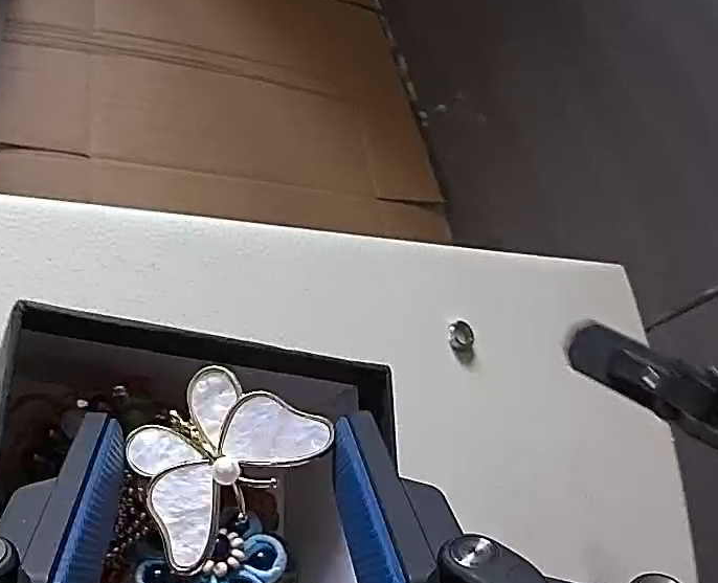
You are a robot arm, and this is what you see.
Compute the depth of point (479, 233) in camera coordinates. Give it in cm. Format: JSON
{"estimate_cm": 97.3}

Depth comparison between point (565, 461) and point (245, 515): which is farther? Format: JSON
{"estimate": "point (565, 461)"}

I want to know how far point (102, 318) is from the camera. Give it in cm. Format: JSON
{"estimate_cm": 13.8}

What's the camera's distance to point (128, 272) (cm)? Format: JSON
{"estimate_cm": 21.0}

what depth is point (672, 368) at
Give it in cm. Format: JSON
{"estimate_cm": 19.7}

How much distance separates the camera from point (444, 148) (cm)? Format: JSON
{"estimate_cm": 103.9}

